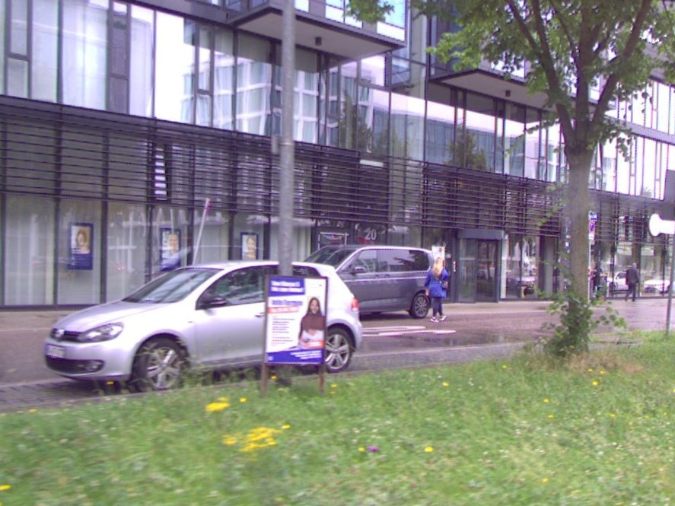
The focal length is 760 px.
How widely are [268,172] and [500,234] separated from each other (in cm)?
1051

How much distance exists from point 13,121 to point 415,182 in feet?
44.2

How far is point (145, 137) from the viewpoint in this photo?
20725 mm

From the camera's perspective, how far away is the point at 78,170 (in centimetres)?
1967

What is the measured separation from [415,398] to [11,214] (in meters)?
14.3

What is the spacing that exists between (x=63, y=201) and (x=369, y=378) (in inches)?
526

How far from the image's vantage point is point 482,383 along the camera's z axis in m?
8.62

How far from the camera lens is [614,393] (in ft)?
24.3

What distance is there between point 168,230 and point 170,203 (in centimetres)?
77

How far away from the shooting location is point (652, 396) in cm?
799

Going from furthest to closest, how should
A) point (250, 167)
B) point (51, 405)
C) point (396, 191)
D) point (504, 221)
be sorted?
point (504, 221) > point (396, 191) > point (250, 167) > point (51, 405)

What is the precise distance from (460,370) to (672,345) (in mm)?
4872

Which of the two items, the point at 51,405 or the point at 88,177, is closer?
the point at 51,405

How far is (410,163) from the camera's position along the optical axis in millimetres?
26479

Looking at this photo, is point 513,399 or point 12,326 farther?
point 12,326

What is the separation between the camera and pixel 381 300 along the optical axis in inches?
766

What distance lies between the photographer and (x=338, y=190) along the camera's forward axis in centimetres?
2575

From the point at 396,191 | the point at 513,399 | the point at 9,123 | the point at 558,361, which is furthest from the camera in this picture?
the point at 396,191

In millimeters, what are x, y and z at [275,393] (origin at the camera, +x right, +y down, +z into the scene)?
(-624, 1340, 7400)

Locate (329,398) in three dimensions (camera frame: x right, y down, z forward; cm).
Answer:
(-8, 140, 753)

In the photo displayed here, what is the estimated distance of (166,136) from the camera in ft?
67.6

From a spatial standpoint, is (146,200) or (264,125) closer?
(146,200)

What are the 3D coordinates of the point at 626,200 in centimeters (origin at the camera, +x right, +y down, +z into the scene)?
(1385, -240, 3669)
